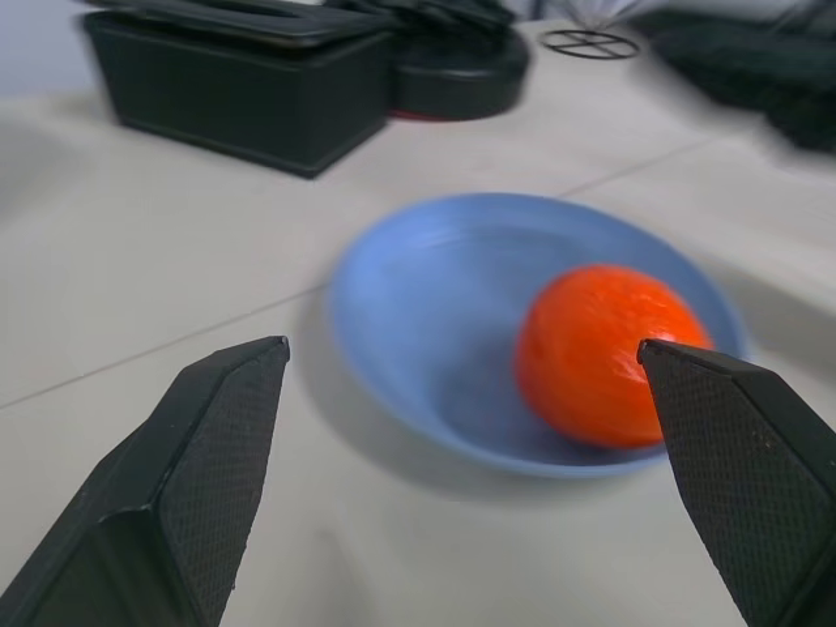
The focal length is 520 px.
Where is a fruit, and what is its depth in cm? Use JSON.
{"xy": [608, 354], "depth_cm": 17.5}
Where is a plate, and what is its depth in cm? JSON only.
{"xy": [418, 301], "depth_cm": 26.7}
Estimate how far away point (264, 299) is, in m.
0.264
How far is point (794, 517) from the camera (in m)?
0.062
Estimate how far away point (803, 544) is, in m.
0.060
